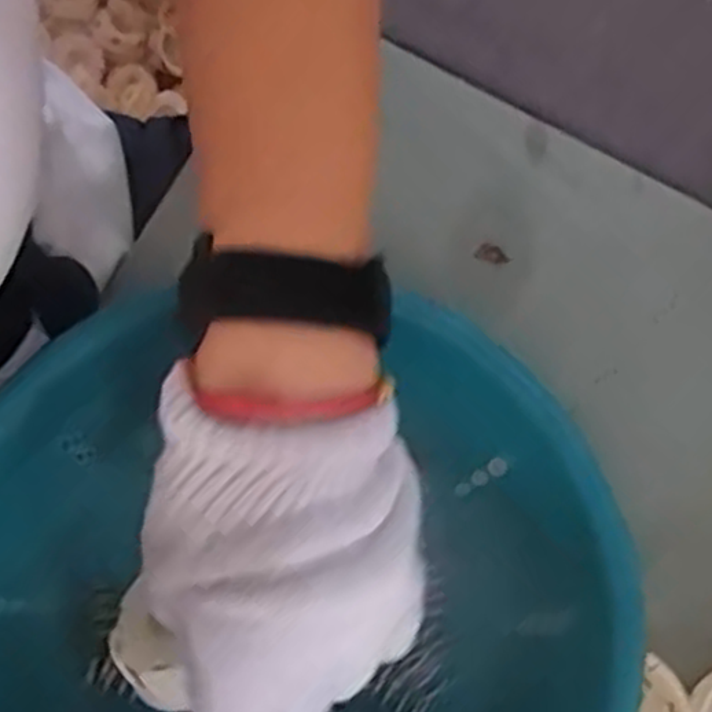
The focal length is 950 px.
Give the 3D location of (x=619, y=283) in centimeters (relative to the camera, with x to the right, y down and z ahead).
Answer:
(13.2, -3.6, 49.1)

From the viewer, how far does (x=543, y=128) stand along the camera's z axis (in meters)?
0.504

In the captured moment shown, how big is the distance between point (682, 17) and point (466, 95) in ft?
0.426

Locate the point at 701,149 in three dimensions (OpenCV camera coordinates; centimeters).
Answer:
(17.8, -10.7, 51.0)

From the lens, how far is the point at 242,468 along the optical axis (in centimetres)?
27.0

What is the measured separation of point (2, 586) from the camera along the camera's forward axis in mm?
376

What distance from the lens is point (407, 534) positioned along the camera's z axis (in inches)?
11.83

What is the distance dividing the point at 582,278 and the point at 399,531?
0.234m

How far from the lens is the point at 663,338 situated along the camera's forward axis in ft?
1.595

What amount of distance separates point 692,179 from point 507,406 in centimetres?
19.8

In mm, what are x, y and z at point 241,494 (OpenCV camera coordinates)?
(-33, 40, 271)

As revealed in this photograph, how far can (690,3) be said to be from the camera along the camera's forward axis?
53.2 centimetres

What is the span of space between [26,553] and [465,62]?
328 millimetres

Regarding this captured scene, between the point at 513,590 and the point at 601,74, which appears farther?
the point at 601,74

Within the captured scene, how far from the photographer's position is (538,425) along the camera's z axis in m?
0.380

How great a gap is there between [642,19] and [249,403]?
0.369 meters

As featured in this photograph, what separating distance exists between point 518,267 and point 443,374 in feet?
0.339

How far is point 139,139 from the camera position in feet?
1.944

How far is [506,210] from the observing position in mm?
489
